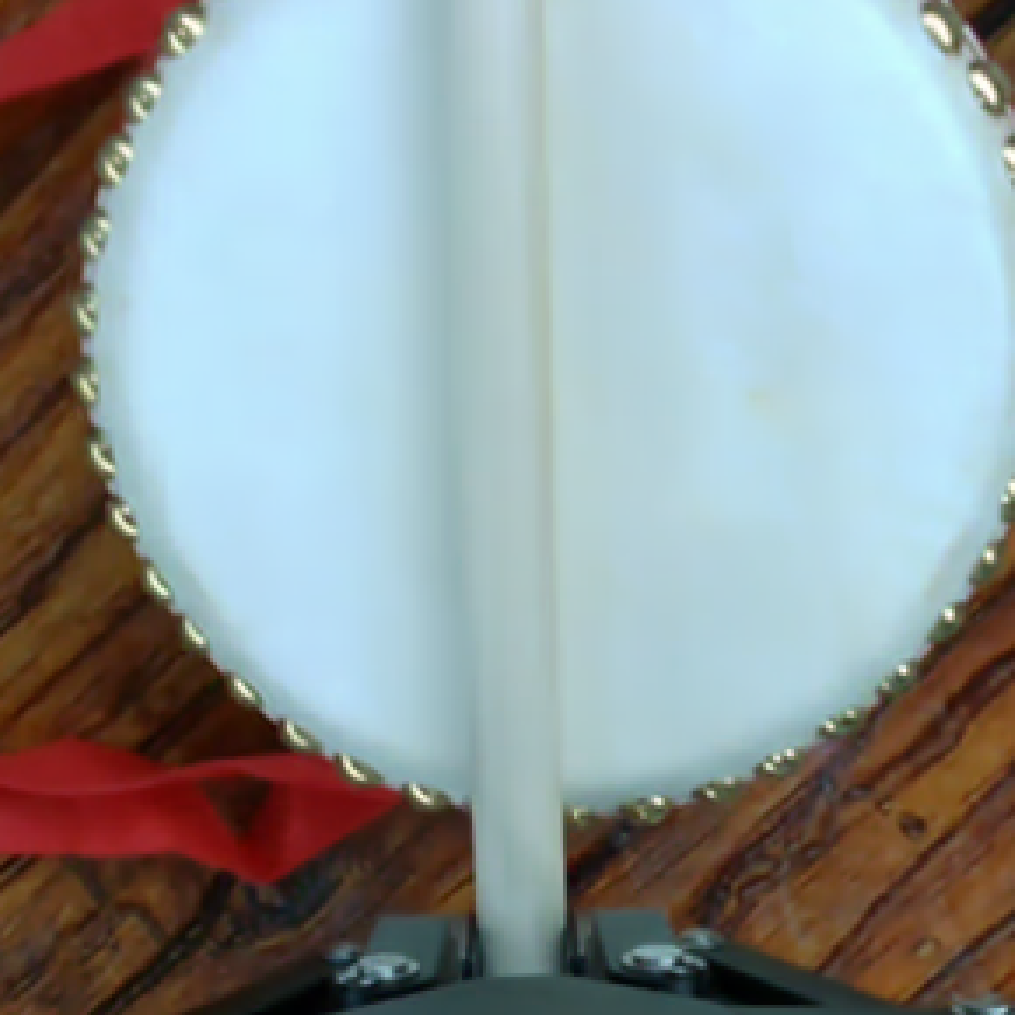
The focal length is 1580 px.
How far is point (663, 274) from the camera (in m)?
0.252
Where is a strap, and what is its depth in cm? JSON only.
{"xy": [71, 796], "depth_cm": 38.1}
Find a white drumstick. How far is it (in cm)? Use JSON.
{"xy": [498, 250], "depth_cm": 22.0}
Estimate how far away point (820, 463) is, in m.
0.260
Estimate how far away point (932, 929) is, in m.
0.400
